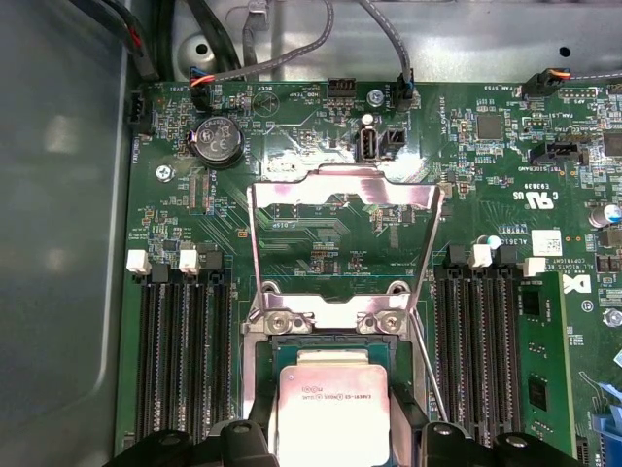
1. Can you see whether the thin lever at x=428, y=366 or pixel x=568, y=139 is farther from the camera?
pixel x=568, y=139
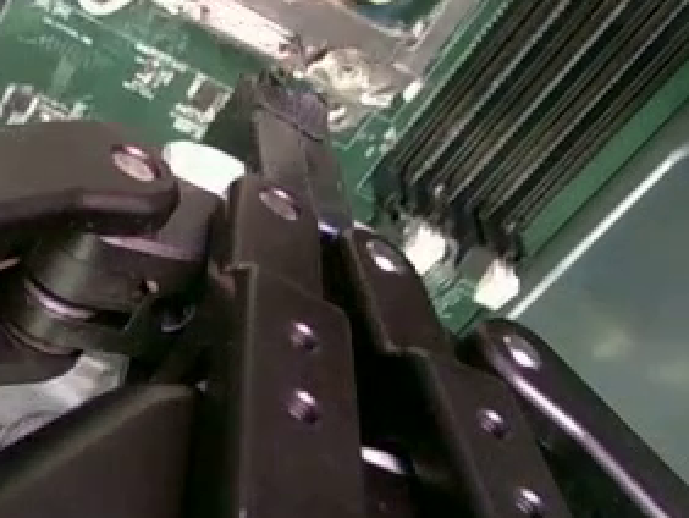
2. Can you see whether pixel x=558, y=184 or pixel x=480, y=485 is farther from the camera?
pixel x=558, y=184
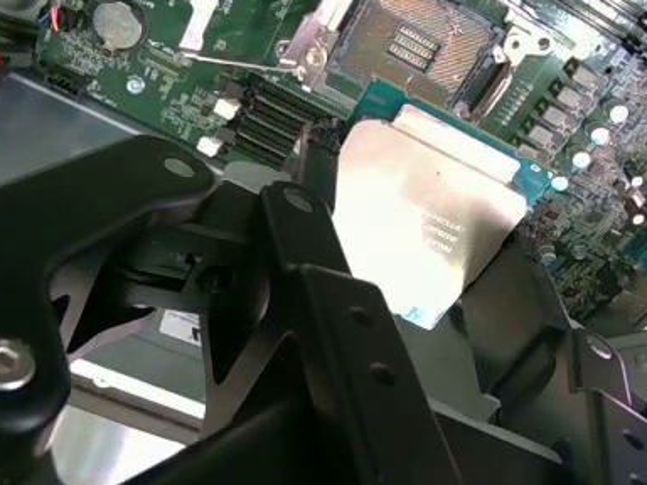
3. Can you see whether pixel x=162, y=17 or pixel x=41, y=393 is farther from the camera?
pixel x=162, y=17
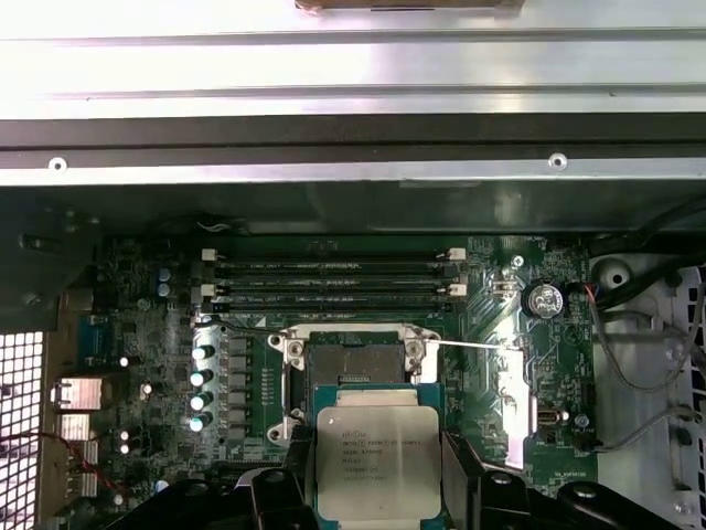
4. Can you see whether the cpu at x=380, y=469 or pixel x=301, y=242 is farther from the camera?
pixel x=301, y=242
